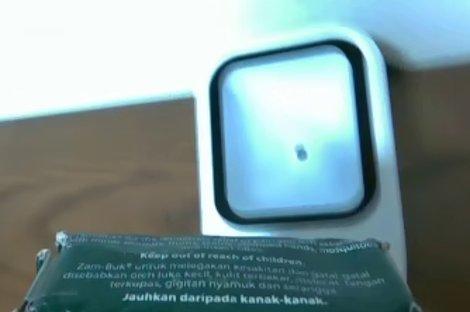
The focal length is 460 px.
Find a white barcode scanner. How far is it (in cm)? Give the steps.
Position in the image: (293, 114)
Edges: (199, 161), (394, 150)
Span in pixels = √((394 - 199)² + (161 - 150)²) = 195 px
Actual span ≈ 8.6 cm
Distance from the camera = focal length × actual span / span in pixels = 460 × 8.6 / 195 = 20.3 cm
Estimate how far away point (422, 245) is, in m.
0.239
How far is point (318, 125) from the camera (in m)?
0.201
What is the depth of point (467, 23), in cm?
24.0
